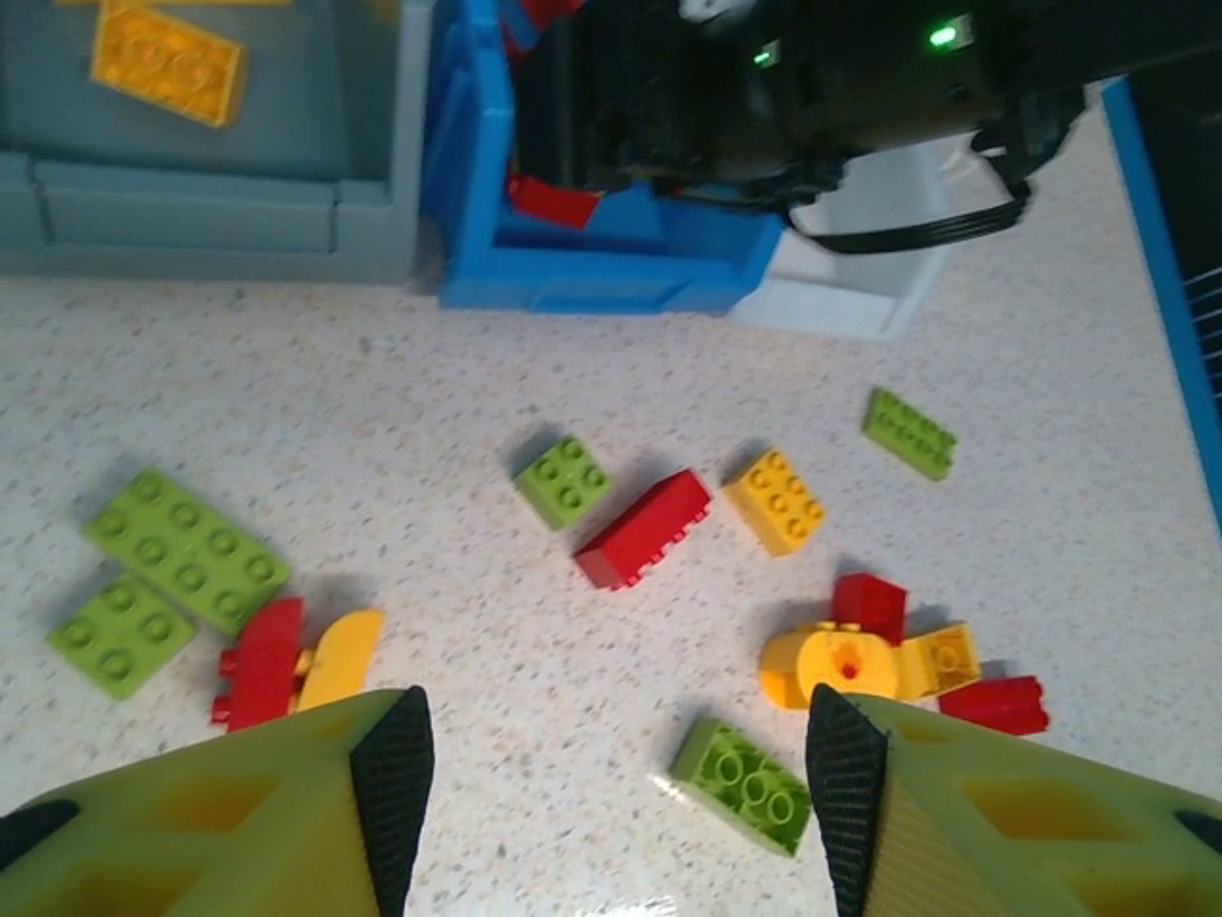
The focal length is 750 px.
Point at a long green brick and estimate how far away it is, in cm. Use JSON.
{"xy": [186, 551], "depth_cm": 26.3}
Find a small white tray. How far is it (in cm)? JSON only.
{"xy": [869, 285], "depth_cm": 43.7}
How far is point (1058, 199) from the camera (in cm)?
61.4
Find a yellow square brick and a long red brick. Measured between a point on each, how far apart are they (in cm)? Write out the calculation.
Yellow square brick: at (779, 503), depth ≈ 38.2 cm
Long red brick: at (644, 532), depth ≈ 33.2 cm
Gap in the image plane ≈ 7.3 cm
Depth gap = 38.2 − 33.2 = 5.0 cm
Straight-line distance = √(gap in the image plane² + depth gap²) = √(7.3² + 5.0²) = 8.8 cm
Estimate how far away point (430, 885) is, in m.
0.287
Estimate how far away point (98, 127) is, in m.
0.302
